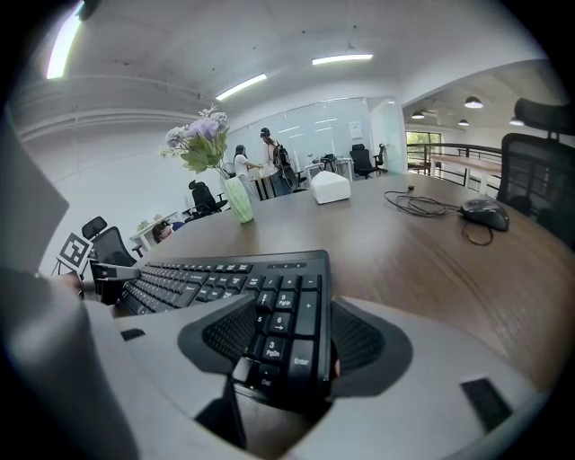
Q: Tell me the distance between the camera and pixel <326, 238>. Use m.
A: 0.21
Q: In this picture, how far from the camera is pixel <280, 213> (m)?
A: 0.37
Q: which one closer to camera, pixel <215, 184> or pixel <186, 173>?
A: pixel <186, 173>
Q: how about pixel <314, 234>, is it farther than 0.1 m from the camera
Answer yes or no.
A: yes
Q: Pixel <216, 184> is how far from the camera (m)?
A: 3.61
